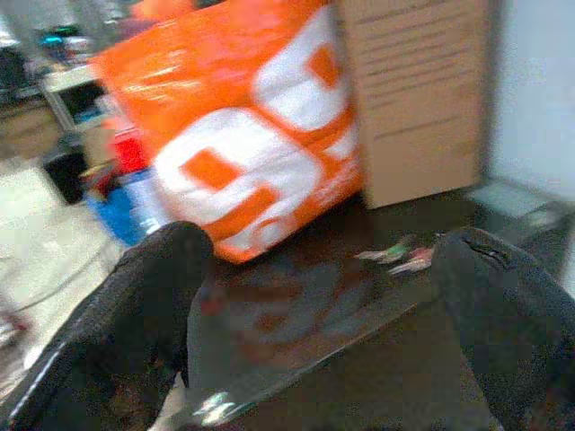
Depth to the surface at [164, 171], please. Report lengths in inches. Format: JSON
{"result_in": 19}
How far into the scene is the surface at [306, 311], counting from the camera in inches? Format: JSON
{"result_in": 18}
So how far away from us is the surface at [199, 65] in this picture in inches? Format: JSON
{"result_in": 16}
Could you estimate how far the surface at [476, 87] is from the camera in inches? Format: JSON
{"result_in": 19}
How far does the camera sit from the surface at [544, 112] in inches? Format: JSON
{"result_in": 20}
